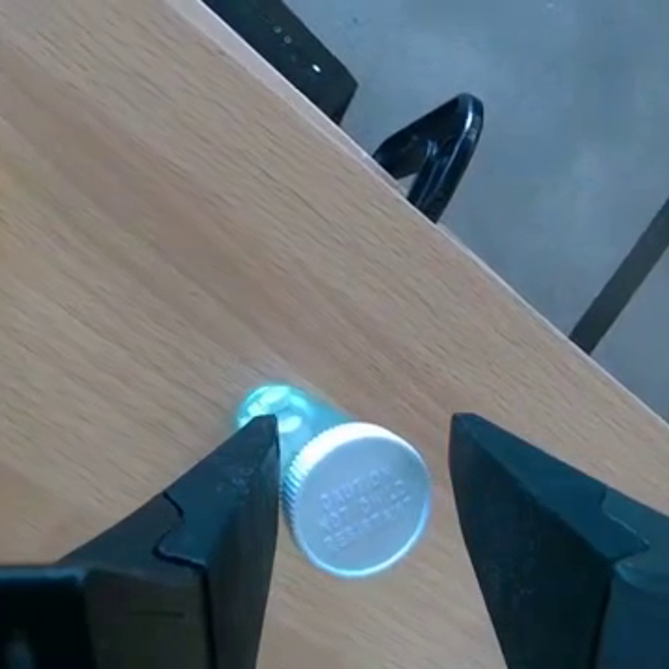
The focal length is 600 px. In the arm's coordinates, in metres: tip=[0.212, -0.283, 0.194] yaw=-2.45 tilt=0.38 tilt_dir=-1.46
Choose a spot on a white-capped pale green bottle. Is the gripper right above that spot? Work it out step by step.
White-capped pale green bottle: at (350, 493)
Spot straight below the gripper: (376, 438)
Gap right in the image ≈ -0.008 m
Gap up in the image ≈ -0.006 m
Image right, in the arm's axes = (cos(yaw), sin(yaw)) = (cos(-2.45), sin(-2.45)) = (-0.770, -0.638)
Image up, in the arm's axes = (-sin(yaw), cos(yaw)) = (0.638, -0.770)
Move = gap right × image right + gap up × image up = -0.008 × (-0.770, -0.638) + (-0.006) × (0.638, -0.770) = (0.002, 0.010) m
Goal = tip + move = (0.212, -0.283) + (0.002, 0.010) = (0.214, -0.273) m
Distance to move = √(0.002² + 0.010²) = 0.010 m
Lined up (within 0.02 m)? 0.010 < 0.02, so yes
